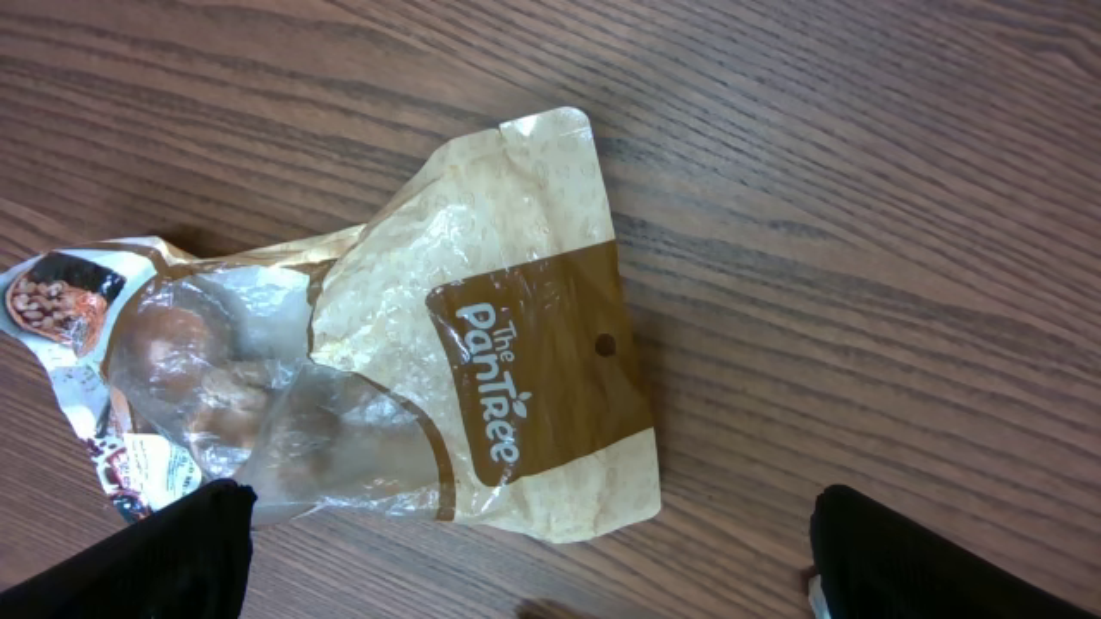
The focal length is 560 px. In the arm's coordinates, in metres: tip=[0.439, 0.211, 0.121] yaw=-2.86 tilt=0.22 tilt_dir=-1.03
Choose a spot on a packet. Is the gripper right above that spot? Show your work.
Packet: at (381, 367)
Where the gripper would land: (562, 356)
Offset right in the image ≈ -0.062 m
Offset up in the image ≈ -0.007 m
Image right, in the arm's axes = (cos(yaw), sin(yaw)) = (cos(-2.86), sin(-2.86)) = (-0.961, -0.278)
Image up, in the arm's axes = (-sin(yaw), cos(yaw)) = (0.278, -0.961)
Move = offset right · image right + offset up · image up = -0.062 · (-0.961, -0.278) + (-0.007) · (0.278, -0.961) = (0.058, 0.024) m
New position = tip + move = (0.439, 0.211) + (0.058, 0.024) = (0.497, 0.235) m
Distance to move = √(0.058² + 0.024²) = 0.063 m
Lined up (within 0.02 m)? 0.063 ≥ 0.02, so no
